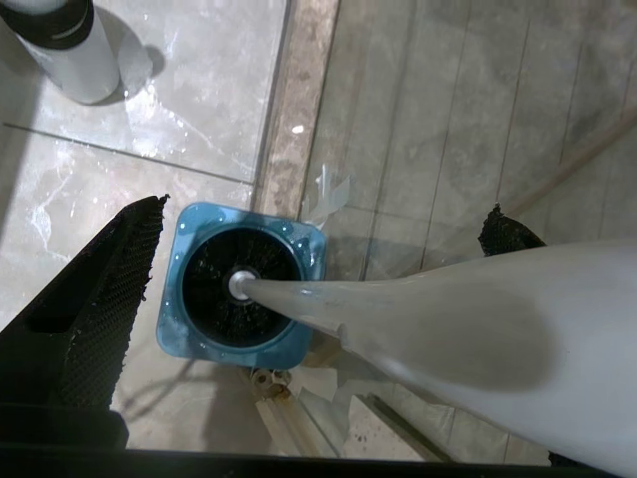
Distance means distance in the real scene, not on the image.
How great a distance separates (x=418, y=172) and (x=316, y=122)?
0.136 m

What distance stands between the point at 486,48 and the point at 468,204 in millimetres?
183

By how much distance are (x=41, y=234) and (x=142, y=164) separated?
118mm

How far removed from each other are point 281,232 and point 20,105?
0.999 ft

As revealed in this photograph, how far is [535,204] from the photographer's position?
0.541m

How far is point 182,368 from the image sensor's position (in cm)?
43.7

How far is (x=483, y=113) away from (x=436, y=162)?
0.086m

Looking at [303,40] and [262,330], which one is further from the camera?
[303,40]

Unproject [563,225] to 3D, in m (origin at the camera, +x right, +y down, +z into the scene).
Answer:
(0.305, -0.017, 0.559)

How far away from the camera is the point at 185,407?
1.440 ft

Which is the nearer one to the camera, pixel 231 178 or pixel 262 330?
pixel 262 330

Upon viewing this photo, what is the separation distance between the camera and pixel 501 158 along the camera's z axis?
0.524m

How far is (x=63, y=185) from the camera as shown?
1.306ft

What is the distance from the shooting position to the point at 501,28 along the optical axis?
520 millimetres

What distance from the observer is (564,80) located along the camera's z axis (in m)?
0.556

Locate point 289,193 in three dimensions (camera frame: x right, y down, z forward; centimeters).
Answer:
(-2.8, -4.5, 41.5)

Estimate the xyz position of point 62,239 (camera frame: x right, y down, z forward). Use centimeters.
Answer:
(-24.9, 0.0, 39.8)

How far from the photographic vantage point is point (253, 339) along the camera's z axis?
0.284 m

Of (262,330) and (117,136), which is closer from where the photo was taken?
(262,330)

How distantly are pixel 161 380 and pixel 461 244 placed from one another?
0.362 metres

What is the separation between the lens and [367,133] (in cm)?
45.9
